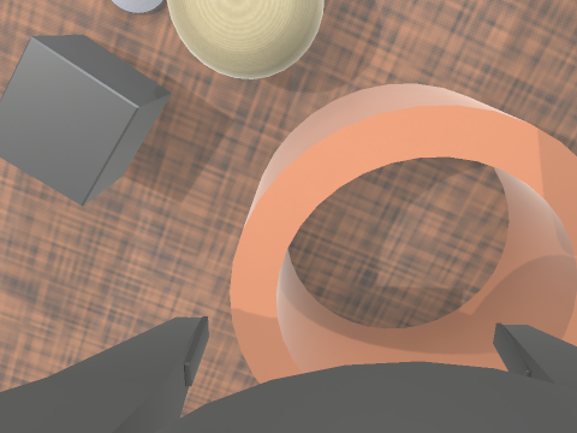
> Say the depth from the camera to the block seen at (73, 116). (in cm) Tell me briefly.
I'd say 13.3cm.
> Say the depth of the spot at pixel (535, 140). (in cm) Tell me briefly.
Its depth is about 11.3cm.
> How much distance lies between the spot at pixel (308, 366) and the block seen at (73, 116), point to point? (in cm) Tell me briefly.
Close to 9.1cm.
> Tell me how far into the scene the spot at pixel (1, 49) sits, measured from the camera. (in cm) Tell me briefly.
The depth is 15.9cm.
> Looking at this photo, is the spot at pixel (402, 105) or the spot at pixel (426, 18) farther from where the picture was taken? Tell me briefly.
The spot at pixel (426, 18) is the more distant one.
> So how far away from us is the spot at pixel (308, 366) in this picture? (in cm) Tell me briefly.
Around 14.3cm.
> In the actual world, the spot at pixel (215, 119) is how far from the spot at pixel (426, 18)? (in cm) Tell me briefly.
About 7.1cm apart.
